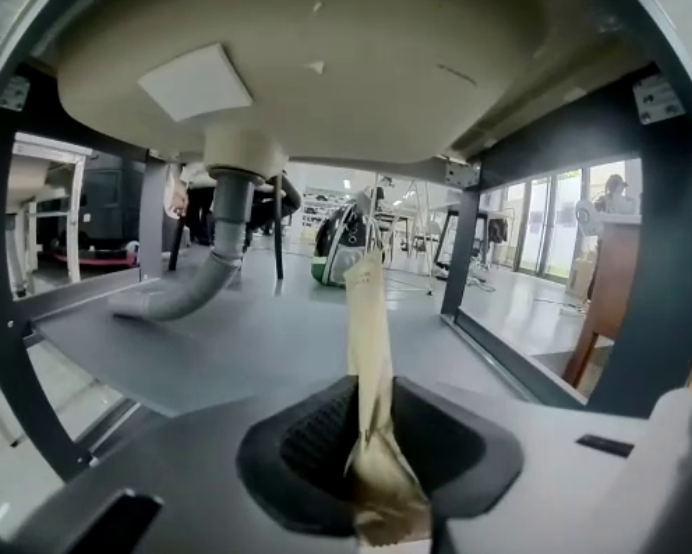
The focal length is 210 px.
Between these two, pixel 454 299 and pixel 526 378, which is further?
pixel 454 299

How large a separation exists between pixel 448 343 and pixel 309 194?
5.563 m

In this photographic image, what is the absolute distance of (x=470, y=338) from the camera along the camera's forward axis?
11.36 inches

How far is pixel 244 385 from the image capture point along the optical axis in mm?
159

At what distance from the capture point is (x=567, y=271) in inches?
108.42

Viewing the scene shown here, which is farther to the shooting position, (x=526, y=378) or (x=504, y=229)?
(x=504, y=229)

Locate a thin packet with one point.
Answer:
[369,331]

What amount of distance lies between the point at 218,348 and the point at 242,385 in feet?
0.218

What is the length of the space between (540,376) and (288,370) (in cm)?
26.0

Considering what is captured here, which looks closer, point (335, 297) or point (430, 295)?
point (335, 297)

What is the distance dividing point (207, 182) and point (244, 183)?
76.7 centimetres

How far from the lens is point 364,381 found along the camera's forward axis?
0.312 ft

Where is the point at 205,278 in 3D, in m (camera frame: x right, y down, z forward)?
(-0.143, 0.001, 0.198)

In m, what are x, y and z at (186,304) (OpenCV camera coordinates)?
(-0.169, 0.029, 0.198)

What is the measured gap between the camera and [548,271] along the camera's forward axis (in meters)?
3.174

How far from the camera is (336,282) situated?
0.992m

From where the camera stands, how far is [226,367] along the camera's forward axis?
0.177 meters

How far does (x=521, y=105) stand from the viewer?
170 millimetres
